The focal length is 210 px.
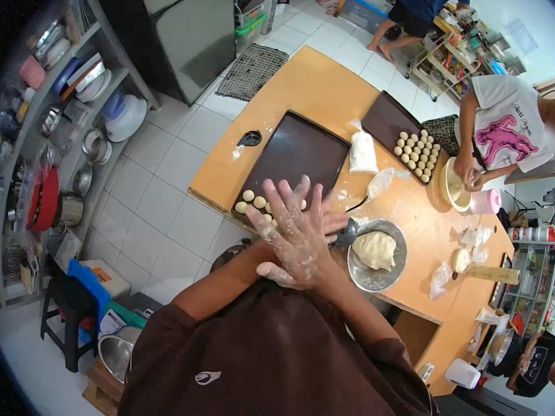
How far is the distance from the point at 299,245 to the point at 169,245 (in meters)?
1.22

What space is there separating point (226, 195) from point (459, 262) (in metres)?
0.99

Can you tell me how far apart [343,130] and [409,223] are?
0.42 metres

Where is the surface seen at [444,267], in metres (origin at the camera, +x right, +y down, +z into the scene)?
(0.668, 0.240, 0.644)

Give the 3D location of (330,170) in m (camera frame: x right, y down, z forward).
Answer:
(0.167, -0.121, 0.661)

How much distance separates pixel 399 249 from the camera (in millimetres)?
594

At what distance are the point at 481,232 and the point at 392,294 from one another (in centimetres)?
52.5

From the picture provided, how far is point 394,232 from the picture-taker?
0.60 m

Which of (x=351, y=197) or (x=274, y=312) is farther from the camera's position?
(x=351, y=197)

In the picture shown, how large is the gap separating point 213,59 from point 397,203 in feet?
5.36

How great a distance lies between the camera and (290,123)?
0.64 meters

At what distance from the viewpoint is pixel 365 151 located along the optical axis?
0.63 metres

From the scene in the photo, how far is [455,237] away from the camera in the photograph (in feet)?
2.33

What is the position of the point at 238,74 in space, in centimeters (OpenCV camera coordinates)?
(-32.8, -102.9, 139.5)

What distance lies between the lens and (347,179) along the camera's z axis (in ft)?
2.17

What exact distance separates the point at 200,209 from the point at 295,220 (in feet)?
3.57

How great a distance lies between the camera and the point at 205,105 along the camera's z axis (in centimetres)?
133.8

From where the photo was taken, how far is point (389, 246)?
58.5 centimetres

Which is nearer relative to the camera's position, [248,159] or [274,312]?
[274,312]

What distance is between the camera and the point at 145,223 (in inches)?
49.27
